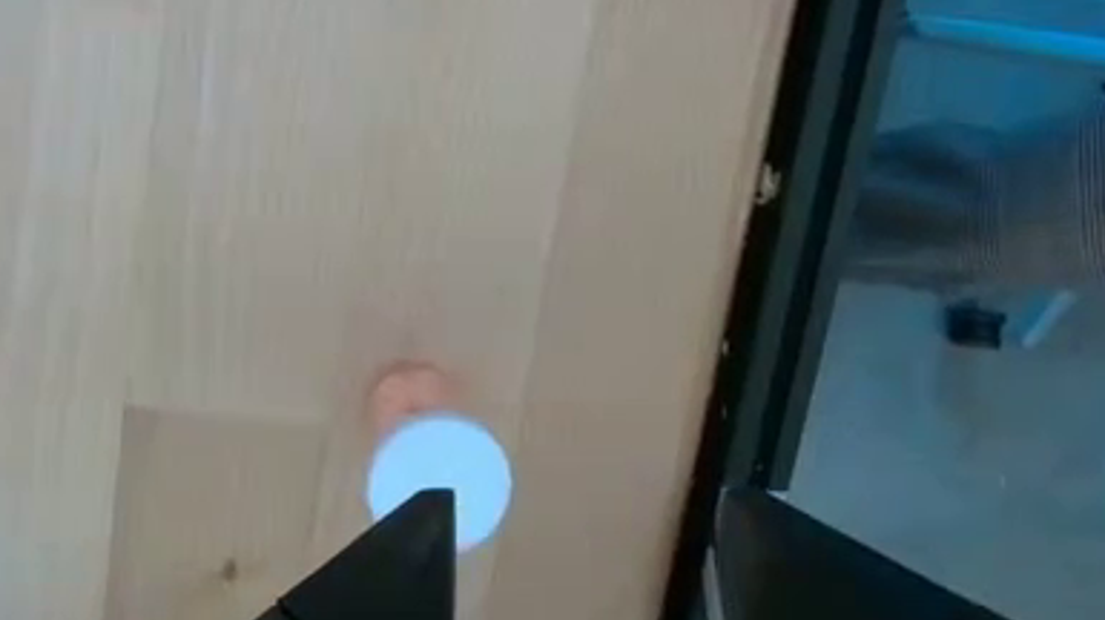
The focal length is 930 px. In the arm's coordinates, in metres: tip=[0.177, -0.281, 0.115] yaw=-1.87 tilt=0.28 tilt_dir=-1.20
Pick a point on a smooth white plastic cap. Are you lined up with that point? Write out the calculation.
Smooth white plastic cap: at (440, 452)
Where the gripper would land: (480, 423)
Gap right in the picture ≈ -0.008 m
Gap up in the picture ≈ -0.006 m
Picture right, in the arm's axes = (cos(yaw), sin(yaw)) = (cos(-1.87), sin(-1.87)) = (-0.295, -0.956)
Picture up, in the arm's axes = (-sin(yaw), cos(yaw)) = (0.956, -0.295)
Move = gap right × picture right + gap up × picture up = -0.008 × (-0.295, -0.956) + (-0.006) × (0.956, -0.295) = (-0.003, 0.009) m
Target = tip + move = (0.177, -0.281) + (-0.003, 0.009) = (0.174, -0.272) m
Length of the move = √((-0.003)² + 0.009²) = 0.009 m
Lined up (within 0.02 m)? 0.009 < 0.02, so yes
